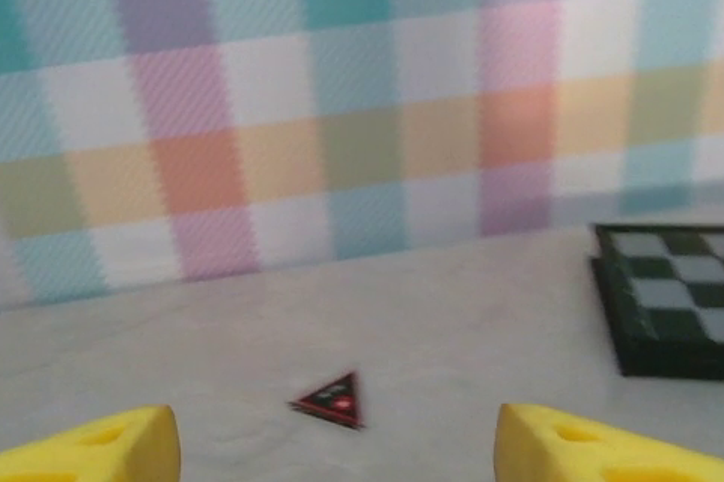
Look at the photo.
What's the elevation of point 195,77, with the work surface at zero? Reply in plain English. Relative to the work surface, the height of point 195,77 is 0.223 m.
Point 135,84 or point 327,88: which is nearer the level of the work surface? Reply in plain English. Of point 135,84 and point 327,88, point 327,88 is lower.
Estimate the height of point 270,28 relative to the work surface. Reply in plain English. Relative to the work surface, the height of point 270,28 is 0.260 m.
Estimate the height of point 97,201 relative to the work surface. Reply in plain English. Measured up from the work surface, point 97,201 is at 0.107 m.
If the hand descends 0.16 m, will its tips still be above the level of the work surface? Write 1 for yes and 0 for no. 1
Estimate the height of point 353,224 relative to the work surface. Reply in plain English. Measured up from the work surface, point 353,224 is at 0.034 m.
